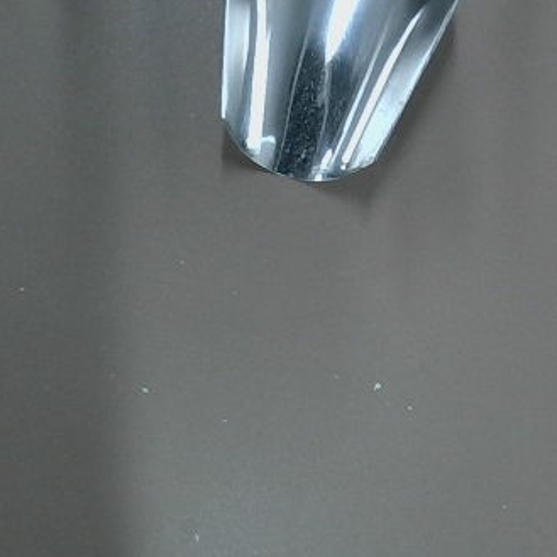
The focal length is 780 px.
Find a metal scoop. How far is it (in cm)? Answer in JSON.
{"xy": [346, 44], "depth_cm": 32.3}
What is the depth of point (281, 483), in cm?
34.9
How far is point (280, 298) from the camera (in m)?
0.348
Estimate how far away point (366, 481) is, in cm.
35.2
